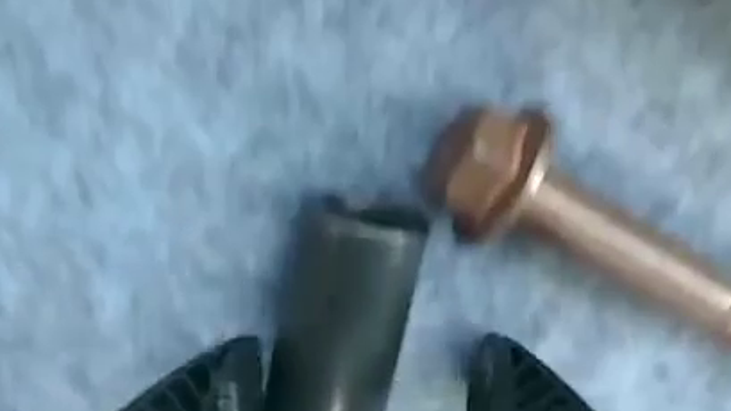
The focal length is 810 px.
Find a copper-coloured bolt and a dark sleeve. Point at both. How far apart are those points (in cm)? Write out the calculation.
Copper-coloured bolt: at (644, 265), depth ≈ 11.6 cm
Dark sleeve: at (344, 318), depth ≈ 11.6 cm
Gap in the image plane ≈ 4.3 cm
Depth gap = 11.6 - 11.6 = 0.0 cm
Distance = √(gap in the image plane² + depth gap²) = √(4.3² + 0.0²) = 4.3 cm
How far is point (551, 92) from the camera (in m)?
0.12
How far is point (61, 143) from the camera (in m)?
0.12
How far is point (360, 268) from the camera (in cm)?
11.4
